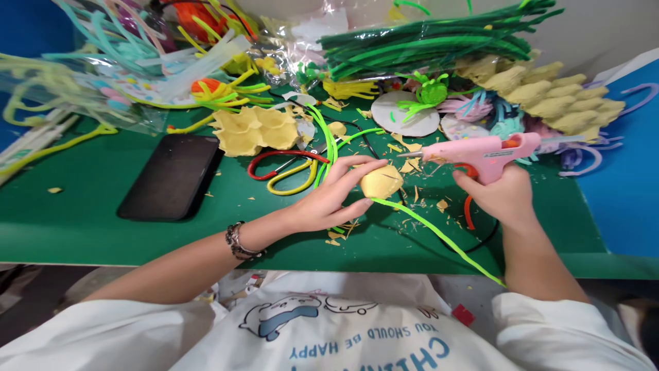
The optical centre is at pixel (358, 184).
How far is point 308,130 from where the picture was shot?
0.293 meters

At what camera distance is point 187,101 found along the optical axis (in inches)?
11.24

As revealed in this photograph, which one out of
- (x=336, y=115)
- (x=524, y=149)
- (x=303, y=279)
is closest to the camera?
(x=524, y=149)

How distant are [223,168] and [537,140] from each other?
0.386 meters

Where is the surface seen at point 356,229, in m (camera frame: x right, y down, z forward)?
(-0.003, 0.086, 0.242)

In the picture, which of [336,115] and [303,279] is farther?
[336,115]

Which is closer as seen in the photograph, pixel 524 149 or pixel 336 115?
pixel 524 149

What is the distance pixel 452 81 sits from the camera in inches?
13.30

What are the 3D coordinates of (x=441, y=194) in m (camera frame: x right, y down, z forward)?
(0.141, 0.022, 0.286)

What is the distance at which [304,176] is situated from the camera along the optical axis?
0.268 meters

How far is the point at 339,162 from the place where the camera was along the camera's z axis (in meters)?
0.170

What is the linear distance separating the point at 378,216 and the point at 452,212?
0.125 m

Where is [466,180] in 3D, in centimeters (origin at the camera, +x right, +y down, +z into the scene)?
(13.2, -0.6, 20.5)

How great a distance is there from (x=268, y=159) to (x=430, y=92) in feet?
1.088

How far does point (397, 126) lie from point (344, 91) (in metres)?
0.130

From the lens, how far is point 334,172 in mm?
171

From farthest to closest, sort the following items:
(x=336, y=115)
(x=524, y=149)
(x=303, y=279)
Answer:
(x=336, y=115) → (x=303, y=279) → (x=524, y=149)

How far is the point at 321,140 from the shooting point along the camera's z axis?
29.2cm

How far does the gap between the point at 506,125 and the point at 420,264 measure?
351 mm

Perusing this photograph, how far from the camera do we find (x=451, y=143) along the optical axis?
6.58 inches

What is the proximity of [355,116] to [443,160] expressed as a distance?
23.0 centimetres

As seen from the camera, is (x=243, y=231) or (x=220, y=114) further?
(x=220, y=114)

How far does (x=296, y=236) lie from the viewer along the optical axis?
230 millimetres
